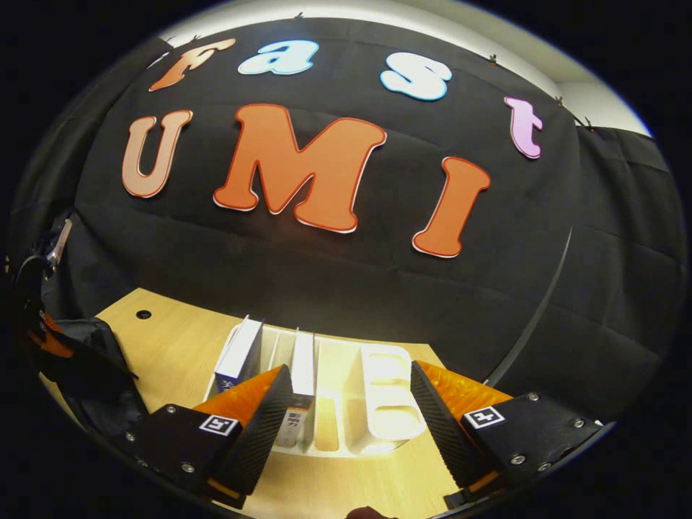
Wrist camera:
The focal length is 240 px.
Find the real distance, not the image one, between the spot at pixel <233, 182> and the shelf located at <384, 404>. 60cm
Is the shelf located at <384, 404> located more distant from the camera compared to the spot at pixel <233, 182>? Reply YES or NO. NO
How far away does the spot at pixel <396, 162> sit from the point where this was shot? 48cm
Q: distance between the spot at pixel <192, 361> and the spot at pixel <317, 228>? 49cm
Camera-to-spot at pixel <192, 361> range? 42cm
